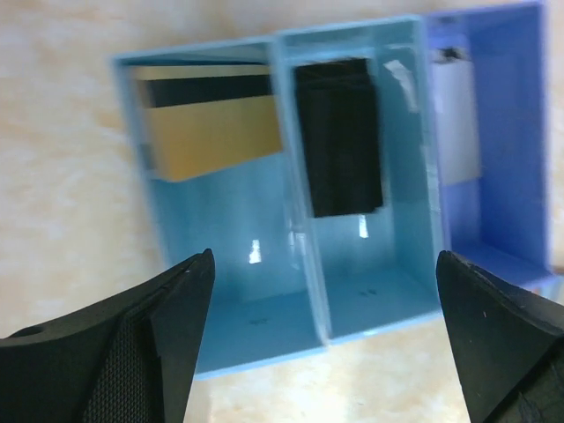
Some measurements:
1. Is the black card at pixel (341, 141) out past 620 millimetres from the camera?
No.
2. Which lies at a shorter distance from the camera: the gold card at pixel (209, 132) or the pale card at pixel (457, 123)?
gold card
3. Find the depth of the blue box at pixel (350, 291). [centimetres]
26
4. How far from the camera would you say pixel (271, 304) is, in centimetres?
27
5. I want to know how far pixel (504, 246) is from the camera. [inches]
10
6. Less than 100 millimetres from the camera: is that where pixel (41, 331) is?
Yes.
